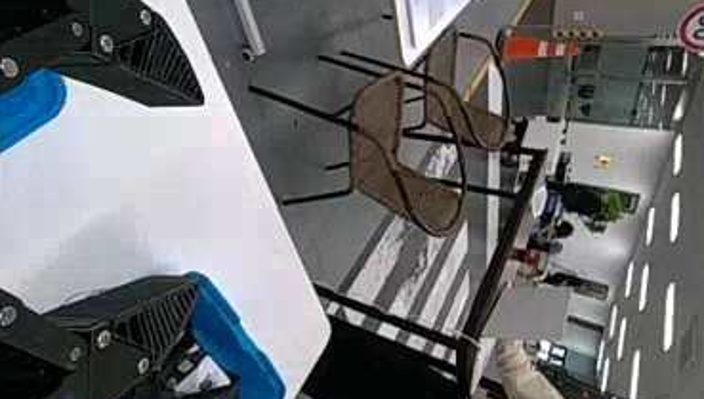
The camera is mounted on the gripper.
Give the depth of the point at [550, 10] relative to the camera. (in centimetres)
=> 684.7 centimetres
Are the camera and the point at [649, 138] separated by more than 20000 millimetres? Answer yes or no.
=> no
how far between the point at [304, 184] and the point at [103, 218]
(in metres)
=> 1.576 metres
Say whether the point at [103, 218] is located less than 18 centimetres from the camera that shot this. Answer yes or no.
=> no
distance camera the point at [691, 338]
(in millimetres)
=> 5098 millimetres
